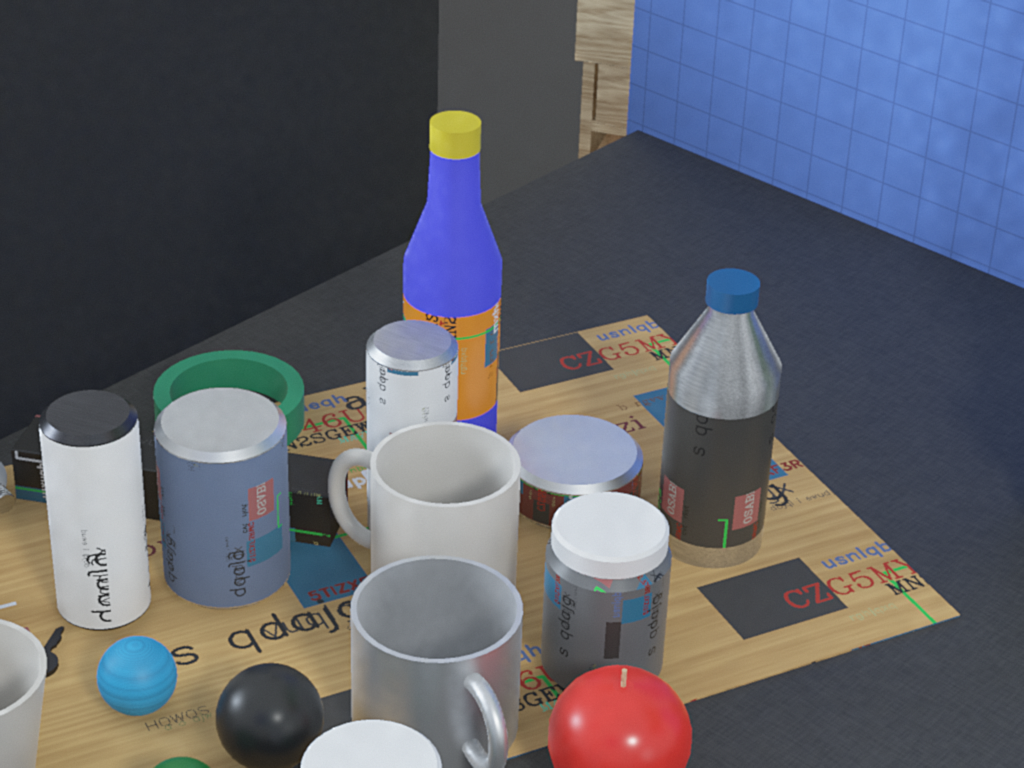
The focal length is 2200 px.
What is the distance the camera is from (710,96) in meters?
1.755

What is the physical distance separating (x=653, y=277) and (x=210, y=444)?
1.616ft

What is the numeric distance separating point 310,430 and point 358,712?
0.306 metres

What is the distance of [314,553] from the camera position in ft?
4.332

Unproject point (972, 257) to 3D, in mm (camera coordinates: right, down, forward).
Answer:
(343, -94, 1641)

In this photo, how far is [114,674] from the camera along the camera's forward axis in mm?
1169

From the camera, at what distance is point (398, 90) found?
196.0 centimetres

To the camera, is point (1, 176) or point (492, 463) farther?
point (1, 176)

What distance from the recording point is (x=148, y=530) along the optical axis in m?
1.335

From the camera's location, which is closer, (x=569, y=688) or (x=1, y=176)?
(x=569, y=688)

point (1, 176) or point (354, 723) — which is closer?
point (354, 723)

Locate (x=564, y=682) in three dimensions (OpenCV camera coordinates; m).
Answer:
(0.029, 0.164, 1.212)

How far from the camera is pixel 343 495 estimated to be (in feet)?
4.229

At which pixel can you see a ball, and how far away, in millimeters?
(269,716), 1125 millimeters

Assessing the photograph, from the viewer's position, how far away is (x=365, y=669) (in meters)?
1.141

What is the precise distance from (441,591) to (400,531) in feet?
0.140

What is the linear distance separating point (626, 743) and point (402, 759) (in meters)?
0.177

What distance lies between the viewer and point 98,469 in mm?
1189
